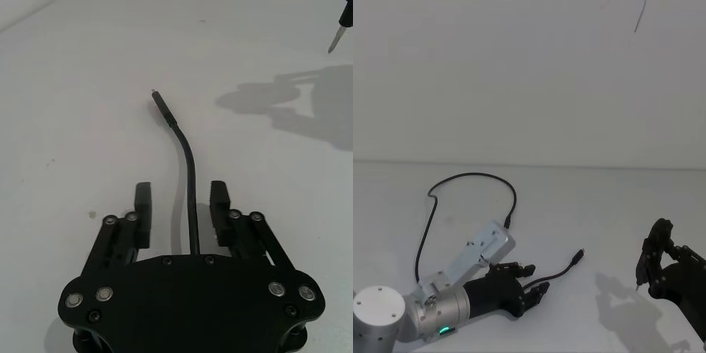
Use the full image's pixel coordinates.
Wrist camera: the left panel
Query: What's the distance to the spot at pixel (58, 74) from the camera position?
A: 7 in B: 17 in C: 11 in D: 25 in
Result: C
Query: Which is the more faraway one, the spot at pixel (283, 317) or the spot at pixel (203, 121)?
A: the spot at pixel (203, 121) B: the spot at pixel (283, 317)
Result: A
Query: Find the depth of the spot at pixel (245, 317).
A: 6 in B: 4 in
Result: B
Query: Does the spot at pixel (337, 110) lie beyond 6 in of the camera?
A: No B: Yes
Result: B
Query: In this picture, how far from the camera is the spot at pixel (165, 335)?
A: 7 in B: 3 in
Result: B
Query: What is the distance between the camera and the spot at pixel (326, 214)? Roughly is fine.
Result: 6 in
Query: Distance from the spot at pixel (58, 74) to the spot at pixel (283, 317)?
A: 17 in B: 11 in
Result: B
